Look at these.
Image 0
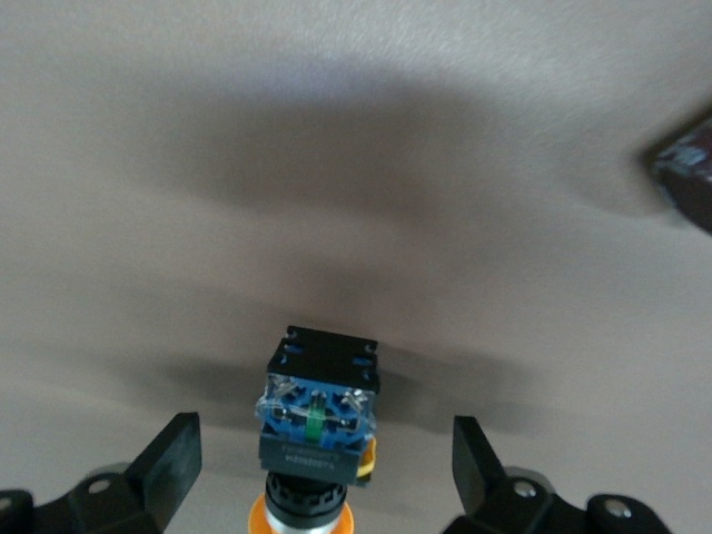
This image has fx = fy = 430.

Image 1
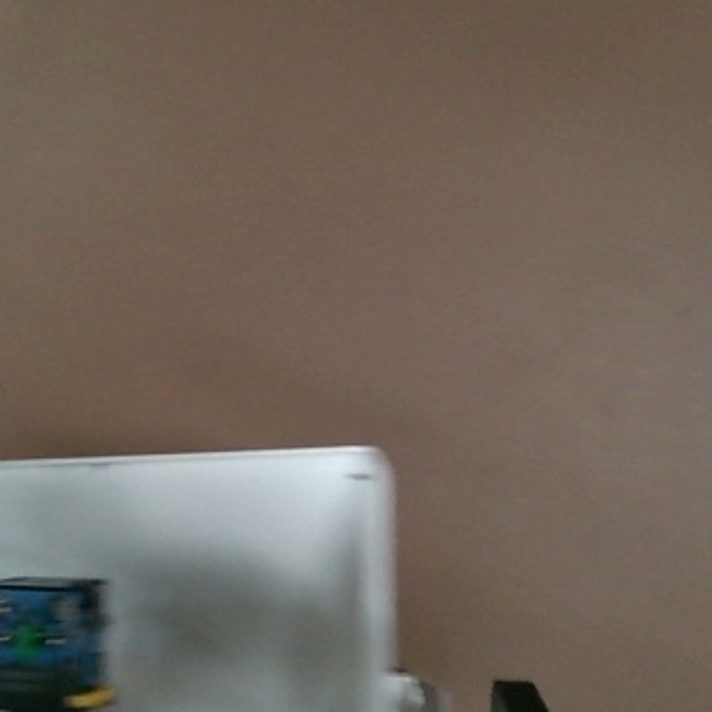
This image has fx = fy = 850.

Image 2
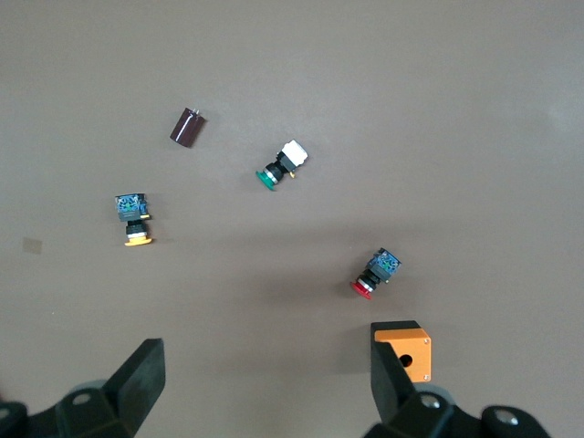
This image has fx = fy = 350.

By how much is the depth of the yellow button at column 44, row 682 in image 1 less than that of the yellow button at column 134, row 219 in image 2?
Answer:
25.3 centimeters
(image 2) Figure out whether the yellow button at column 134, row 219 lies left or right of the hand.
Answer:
Left
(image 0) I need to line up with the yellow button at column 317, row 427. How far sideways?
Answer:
0.2 centimeters left
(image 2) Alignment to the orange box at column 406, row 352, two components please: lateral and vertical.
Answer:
18.1 centimeters right, then 17.8 centimeters down
